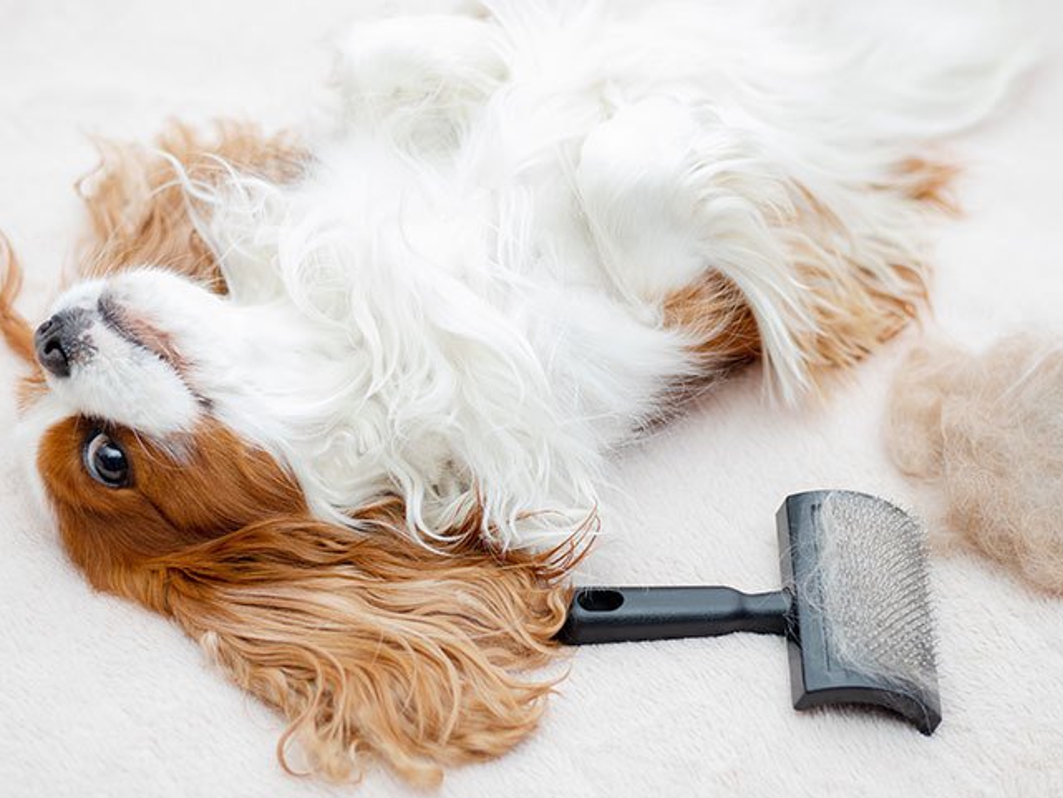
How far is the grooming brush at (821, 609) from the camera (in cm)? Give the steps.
Edge pixels: (557, 632), (941, 704)
Physical size parallel to the image plane ~ 16.6 cm
Apparent size = sqrt((941 - 557)**2 + (704 - 632)**2) = 391 px
Focal length ~ 1950 px
Depth = focal length * physical size / apparent size = 1950 * 16.6 / 391 = 82.8 cm
